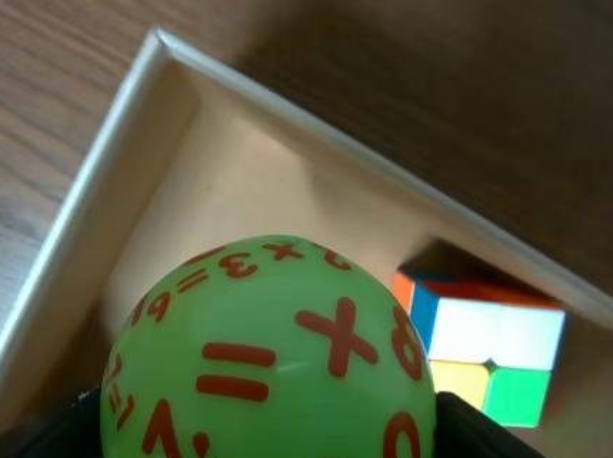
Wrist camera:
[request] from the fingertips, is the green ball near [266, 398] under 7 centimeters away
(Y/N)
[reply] Y
